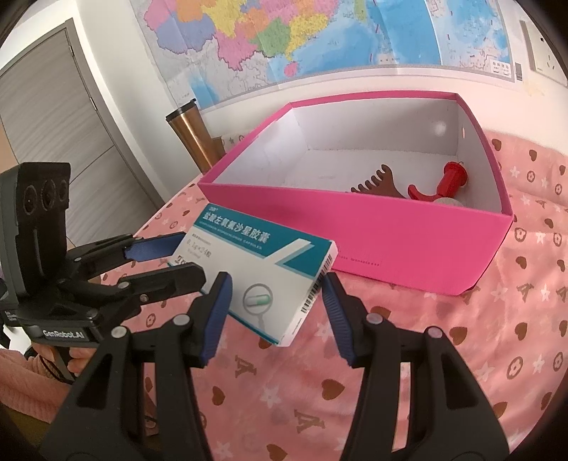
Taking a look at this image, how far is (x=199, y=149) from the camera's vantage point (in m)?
0.50

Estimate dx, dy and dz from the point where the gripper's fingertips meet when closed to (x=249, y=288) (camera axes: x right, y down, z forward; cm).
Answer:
(-1.7, 0.2, -0.5)

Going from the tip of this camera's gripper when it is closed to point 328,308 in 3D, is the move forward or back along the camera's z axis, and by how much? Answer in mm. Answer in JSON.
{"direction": "back", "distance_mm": 27}

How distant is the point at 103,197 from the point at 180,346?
148.7 cm

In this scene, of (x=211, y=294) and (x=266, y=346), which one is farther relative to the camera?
(x=266, y=346)

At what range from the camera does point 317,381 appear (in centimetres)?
14.0

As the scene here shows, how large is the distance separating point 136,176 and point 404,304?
1.53 meters

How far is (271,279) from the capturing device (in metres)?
0.12

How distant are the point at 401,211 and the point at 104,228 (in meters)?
1.55

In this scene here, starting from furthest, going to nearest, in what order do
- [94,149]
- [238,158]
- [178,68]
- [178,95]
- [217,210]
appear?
[94,149] → [178,95] → [178,68] → [238,158] → [217,210]

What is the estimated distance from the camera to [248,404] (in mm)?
139

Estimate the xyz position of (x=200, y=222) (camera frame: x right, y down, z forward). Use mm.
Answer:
(-63, 0, 174)

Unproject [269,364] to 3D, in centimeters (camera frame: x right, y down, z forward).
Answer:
(-0.5, 12.6, 16.5)

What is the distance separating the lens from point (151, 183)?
4.285 feet

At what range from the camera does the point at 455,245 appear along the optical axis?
10.7 cm

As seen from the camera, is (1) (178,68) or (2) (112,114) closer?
(1) (178,68)

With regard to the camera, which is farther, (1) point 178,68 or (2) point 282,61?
(1) point 178,68

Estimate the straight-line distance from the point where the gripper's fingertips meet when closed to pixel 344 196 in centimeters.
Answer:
6.9

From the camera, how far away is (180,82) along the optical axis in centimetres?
53.7

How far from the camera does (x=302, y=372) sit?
15.0 cm

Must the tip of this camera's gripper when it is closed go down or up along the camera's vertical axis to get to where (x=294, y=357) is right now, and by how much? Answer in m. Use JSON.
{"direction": "down", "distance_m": 0.081}

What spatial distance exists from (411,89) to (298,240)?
0.32 metres

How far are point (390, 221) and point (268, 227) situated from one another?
81mm

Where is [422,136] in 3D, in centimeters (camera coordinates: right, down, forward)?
(22.9, -13.3, 26.4)

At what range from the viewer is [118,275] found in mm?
355

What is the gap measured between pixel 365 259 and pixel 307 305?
8.8cm

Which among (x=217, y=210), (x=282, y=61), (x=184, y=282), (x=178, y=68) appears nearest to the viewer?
(x=184, y=282)
